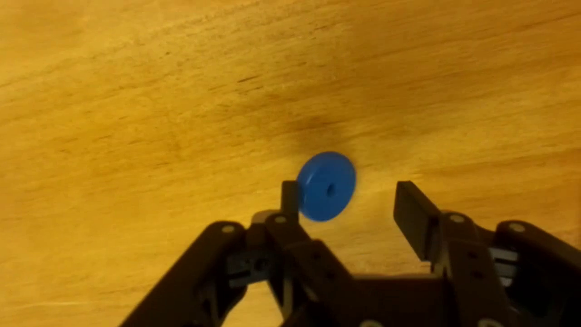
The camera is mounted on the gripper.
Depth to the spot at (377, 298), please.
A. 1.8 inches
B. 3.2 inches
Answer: B. 3.2 inches
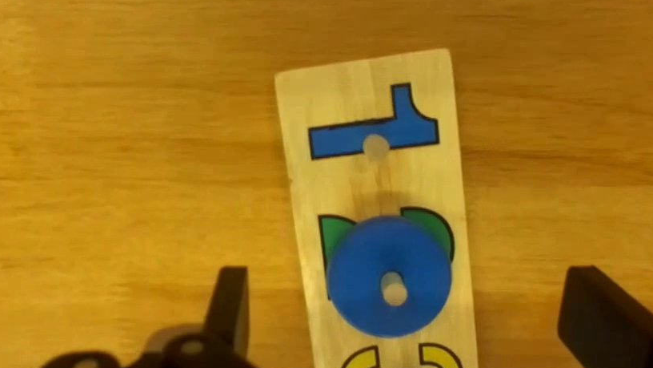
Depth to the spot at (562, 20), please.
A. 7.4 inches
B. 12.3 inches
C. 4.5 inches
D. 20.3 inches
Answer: A. 7.4 inches
